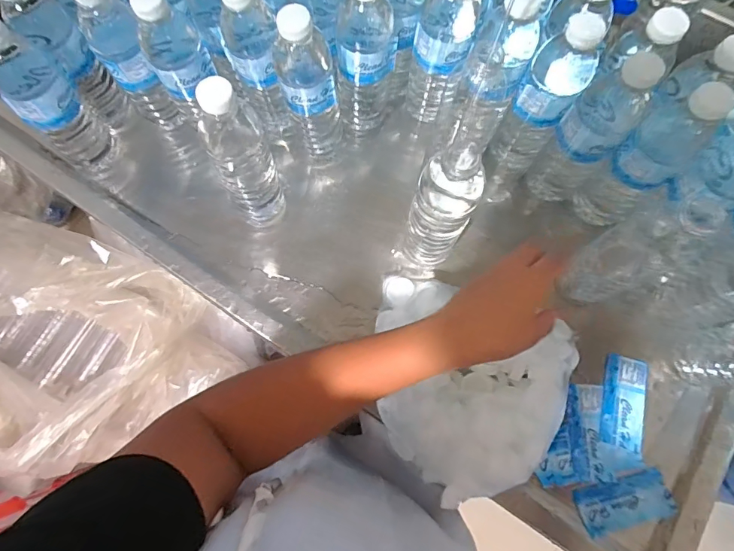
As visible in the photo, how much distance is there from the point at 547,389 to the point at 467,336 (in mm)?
148

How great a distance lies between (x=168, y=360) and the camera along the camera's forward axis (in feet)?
2.508

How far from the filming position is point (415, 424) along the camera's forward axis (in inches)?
16.48

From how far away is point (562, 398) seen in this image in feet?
1.461

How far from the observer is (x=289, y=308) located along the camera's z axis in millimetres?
512

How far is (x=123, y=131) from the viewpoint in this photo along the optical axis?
589 mm

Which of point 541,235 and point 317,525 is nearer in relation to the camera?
point 317,525

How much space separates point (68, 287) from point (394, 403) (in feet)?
2.385

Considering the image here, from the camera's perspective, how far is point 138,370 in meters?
0.721

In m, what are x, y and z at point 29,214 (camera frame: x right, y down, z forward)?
(-1.038, -0.186, 1.305)

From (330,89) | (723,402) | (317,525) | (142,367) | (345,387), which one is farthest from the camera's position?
(142,367)

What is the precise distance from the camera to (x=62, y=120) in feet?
1.540

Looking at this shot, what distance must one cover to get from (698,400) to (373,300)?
37.2cm

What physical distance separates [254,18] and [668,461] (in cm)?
62.6

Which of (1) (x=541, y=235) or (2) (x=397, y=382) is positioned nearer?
(2) (x=397, y=382)

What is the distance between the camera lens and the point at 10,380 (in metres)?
0.868

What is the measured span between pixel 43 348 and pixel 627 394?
102.2 centimetres

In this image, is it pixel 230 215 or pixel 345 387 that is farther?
pixel 230 215

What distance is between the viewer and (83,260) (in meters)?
0.812

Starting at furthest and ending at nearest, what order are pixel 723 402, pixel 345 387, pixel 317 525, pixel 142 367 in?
1. pixel 142 367
2. pixel 723 402
3. pixel 345 387
4. pixel 317 525

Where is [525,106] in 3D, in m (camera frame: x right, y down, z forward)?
(0.168, -0.179, 0.468)

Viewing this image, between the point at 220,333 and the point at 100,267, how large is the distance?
26.4 cm

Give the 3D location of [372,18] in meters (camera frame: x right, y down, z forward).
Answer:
(0.005, -0.262, 0.444)
